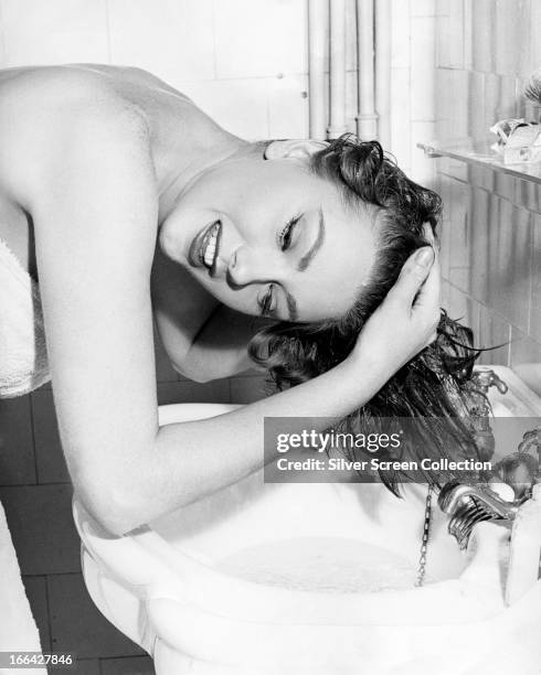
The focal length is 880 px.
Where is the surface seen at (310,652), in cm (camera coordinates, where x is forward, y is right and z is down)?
(82, 4, 29)

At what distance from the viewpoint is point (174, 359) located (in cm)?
145

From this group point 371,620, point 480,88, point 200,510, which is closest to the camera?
point 371,620

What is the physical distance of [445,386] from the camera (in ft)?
3.99

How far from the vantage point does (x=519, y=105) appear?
147 centimetres

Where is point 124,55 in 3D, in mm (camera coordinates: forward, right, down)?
(1957, -326, -628)

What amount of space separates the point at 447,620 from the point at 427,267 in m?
0.41

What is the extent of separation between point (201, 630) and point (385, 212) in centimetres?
54

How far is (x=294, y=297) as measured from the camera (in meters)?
1.04

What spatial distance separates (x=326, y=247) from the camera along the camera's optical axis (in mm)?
1008

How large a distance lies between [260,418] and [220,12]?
126 cm

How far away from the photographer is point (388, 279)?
3.47 feet

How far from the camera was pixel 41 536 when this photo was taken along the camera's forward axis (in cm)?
221

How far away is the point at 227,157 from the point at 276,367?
0.31 metres

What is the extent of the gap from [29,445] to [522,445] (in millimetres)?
1385

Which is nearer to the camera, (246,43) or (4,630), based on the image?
(4,630)

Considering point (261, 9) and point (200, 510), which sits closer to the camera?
point (200, 510)

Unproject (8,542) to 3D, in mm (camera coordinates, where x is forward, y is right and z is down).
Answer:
(1104, -329, 257)

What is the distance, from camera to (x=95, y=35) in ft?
6.39

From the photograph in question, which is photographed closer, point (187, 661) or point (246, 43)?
point (187, 661)

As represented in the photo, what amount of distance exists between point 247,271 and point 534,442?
0.41 metres

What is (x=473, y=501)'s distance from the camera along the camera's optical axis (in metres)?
0.89

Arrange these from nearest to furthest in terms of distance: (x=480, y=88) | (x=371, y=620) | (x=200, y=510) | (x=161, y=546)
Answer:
(x=371, y=620) → (x=161, y=546) → (x=200, y=510) → (x=480, y=88)
